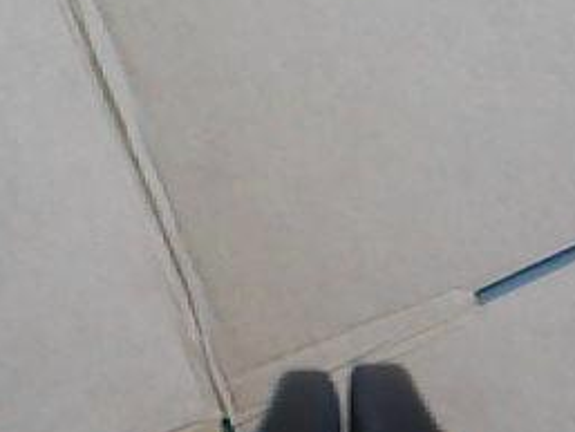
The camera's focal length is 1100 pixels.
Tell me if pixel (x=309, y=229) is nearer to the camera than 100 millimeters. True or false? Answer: false
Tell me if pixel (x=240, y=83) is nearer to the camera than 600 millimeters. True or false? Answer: true
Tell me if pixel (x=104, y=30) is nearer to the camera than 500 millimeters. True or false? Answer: true
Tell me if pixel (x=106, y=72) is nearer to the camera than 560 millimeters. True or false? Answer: true
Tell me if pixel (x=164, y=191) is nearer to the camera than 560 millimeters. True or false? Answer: true
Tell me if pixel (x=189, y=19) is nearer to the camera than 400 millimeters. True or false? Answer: true
